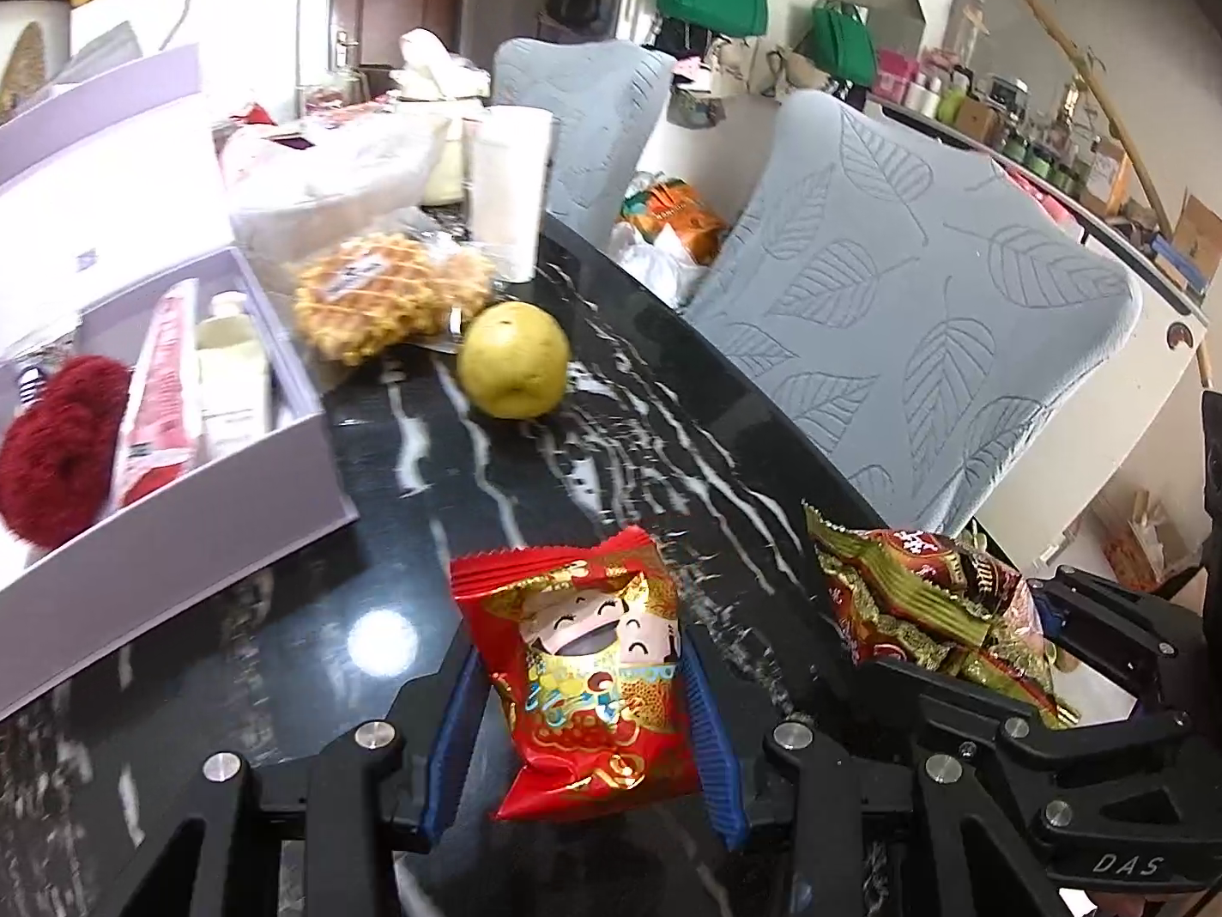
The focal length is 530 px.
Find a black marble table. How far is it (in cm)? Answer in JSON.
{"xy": [426, 467], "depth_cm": 23.5}
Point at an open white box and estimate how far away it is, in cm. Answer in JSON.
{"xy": [152, 519], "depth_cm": 13.8}
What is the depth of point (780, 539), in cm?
23.2
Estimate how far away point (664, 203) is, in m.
1.771
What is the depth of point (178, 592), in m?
0.163
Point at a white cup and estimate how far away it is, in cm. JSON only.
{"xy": [508, 184], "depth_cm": 30.9}
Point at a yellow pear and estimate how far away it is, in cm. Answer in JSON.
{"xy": [514, 360], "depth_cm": 22.5}
